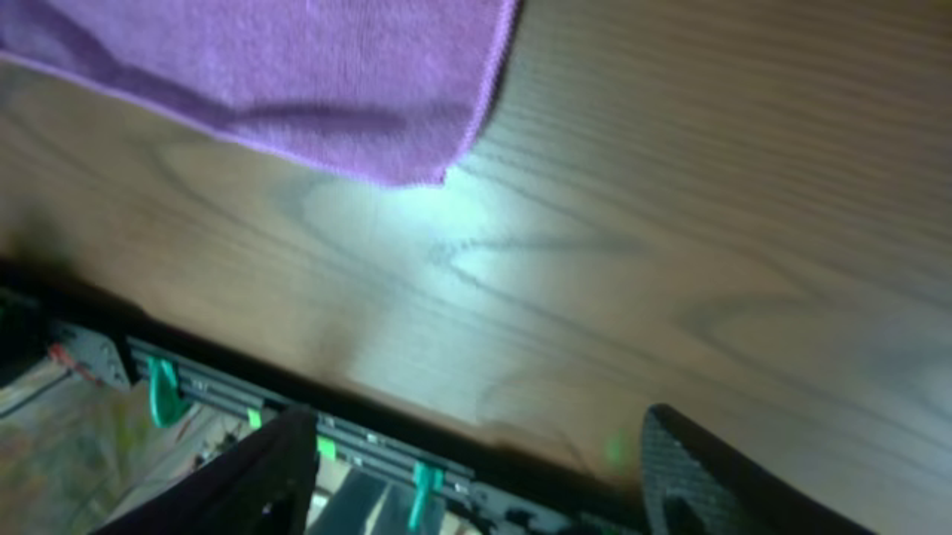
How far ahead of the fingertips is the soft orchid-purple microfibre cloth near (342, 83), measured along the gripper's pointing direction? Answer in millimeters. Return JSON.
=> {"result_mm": 170}
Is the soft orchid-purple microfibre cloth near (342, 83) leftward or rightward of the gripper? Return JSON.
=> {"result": "left"}
